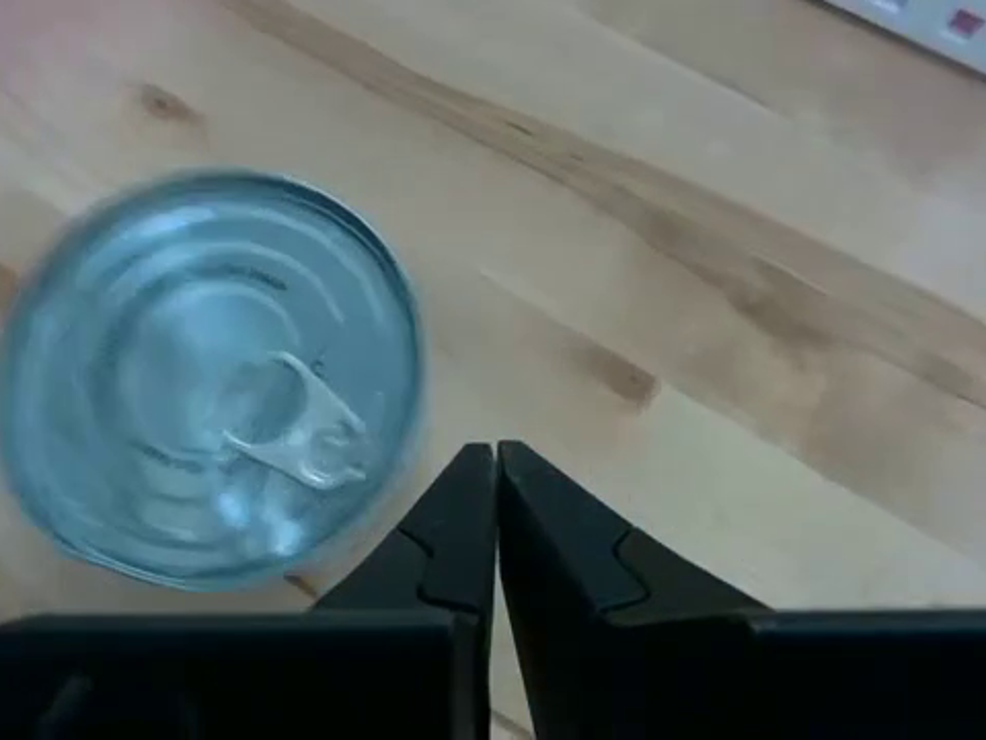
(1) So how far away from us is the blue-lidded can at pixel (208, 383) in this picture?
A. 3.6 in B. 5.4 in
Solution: B. 5.4 in
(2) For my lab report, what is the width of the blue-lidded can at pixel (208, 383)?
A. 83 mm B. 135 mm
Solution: A. 83 mm
